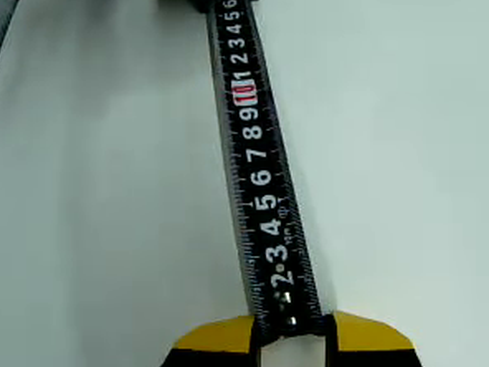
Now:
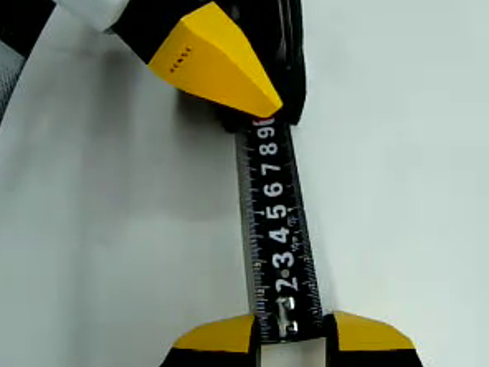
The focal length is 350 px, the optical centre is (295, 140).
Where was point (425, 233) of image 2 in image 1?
[378, 74]
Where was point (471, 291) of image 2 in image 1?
[427, 123]
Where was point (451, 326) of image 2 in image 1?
[412, 154]
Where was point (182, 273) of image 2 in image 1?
[165, 127]
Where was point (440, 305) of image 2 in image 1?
[398, 134]
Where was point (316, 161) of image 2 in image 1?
[277, 24]
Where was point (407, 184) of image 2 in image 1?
[358, 36]
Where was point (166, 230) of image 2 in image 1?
[150, 95]
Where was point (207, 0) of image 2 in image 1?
out of view
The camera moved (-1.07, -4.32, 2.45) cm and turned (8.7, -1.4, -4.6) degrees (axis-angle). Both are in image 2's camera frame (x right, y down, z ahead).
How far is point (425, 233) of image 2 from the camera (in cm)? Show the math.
In image 1: (378, 74)
Lens distortion: too large to triangulate
Estimated depth ≈ 13.8 cm
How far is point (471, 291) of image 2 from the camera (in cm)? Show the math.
In image 1: (427, 123)
Lens distortion: too large to triangulate
Estimated depth ≈ 12.3 cm
